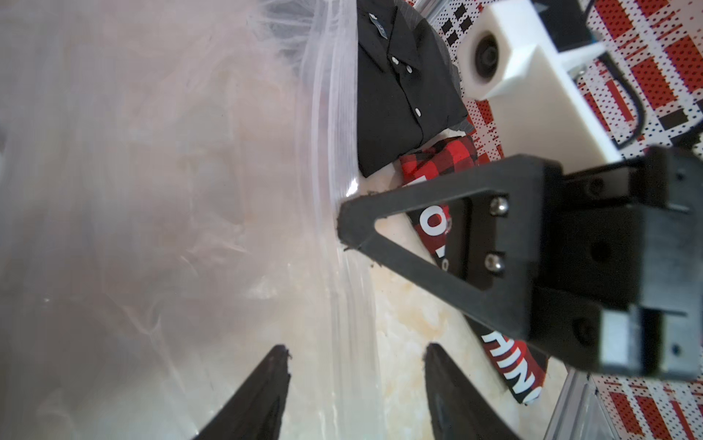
vertical error from the gripper's centerline to the black shirt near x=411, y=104, wrist view	Up by 6.4 centimeters.
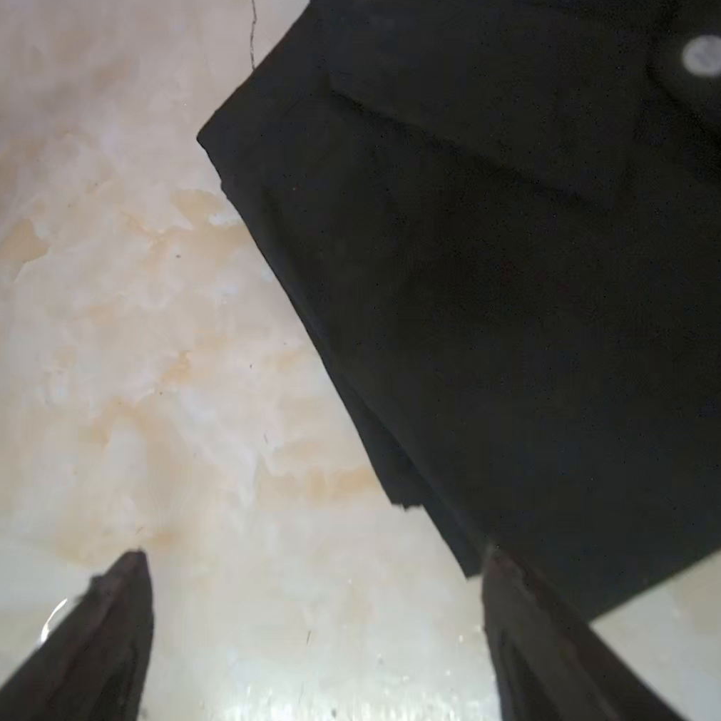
vertical error from the gripper's centerline to the black shirt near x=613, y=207, wrist view	Up by 4.9 centimeters.
